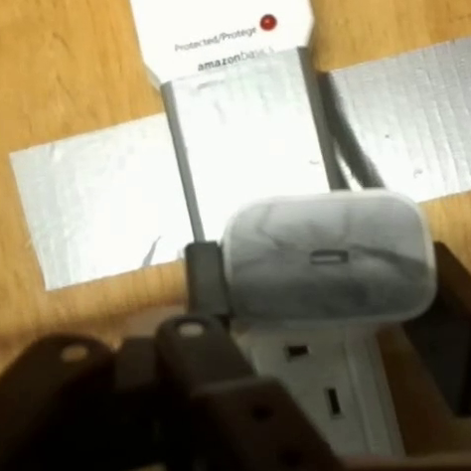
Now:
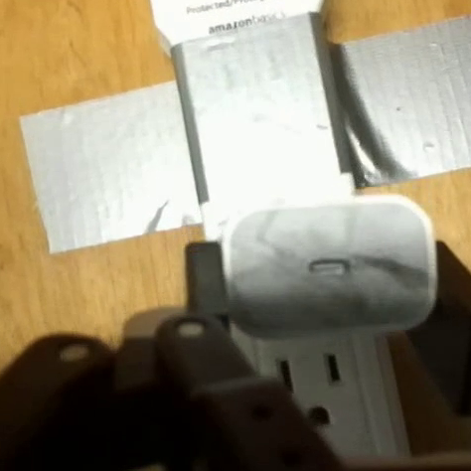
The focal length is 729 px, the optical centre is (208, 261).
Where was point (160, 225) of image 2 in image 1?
[155, 258]
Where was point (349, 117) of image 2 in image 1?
[339, 146]
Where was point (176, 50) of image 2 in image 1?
[166, 87]
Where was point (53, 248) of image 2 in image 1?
[49, 285]
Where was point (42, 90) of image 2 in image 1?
[31, 126]
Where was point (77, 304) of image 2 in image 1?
hidden
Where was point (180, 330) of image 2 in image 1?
on the gripper
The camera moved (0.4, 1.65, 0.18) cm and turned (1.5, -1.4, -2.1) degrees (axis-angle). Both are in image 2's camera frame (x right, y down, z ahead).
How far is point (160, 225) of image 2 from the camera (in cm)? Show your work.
Match in image 1: (155, 258)
Lens distortion: small
Corrected for the turn = (155, 258) rotated by (-1.5, 1.4, 2.1) degrees = (173, 275)
Parallax in y = 275 − 225 = 50 px
Pixels from centre = 275 − 261 = 14 px
Depth = (focal length × move down − pixels from centre × move ahead) ÷ parallax = (729 × 1.65 − 14 × 0.18) ÷ 50 = (1202.85 − 2.52) ÷ 50 = 1200.33 ÷ 50 = 24.0 cm
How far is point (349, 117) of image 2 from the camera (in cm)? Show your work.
Match in image 1: (339, 146)
Lens distortion: small
Corrected for the turn = (339, 146) rotated by (-1.5, 1.4, 2.1) degrees = (361, 170)
Parallax in y = 170 − 117 = 53 px
Pixels from centre = 170 − 261 = -91 px
Depth = (focal length × move down − pixels from centre × move ahead) ÷ parallax = (729 × 1.65 − (-91) × 0.18) ÷ 53 = (1202.85 − (-16.38)) ÷ 53 = 1219.23 ÷ 53 = 23.0 cm
